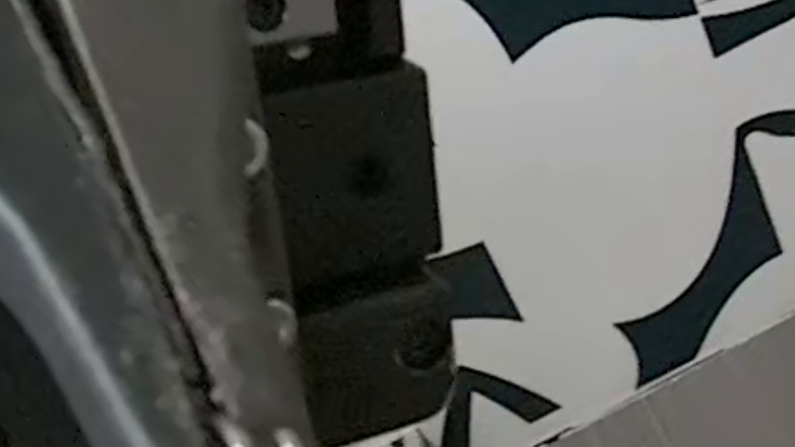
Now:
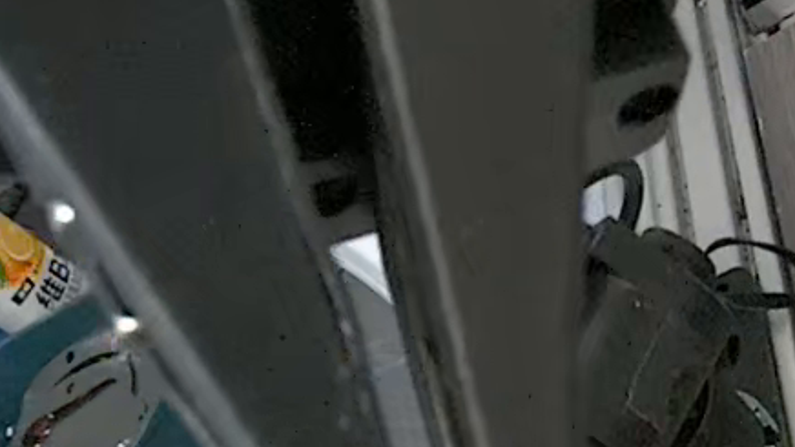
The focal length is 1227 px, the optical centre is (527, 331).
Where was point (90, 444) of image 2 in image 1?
out of view
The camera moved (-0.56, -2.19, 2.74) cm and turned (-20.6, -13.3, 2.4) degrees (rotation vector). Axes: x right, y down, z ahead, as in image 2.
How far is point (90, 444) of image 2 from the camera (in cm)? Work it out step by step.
Match in image 1: out of view, so can't triangulate
Depth ~ 83.2 cm
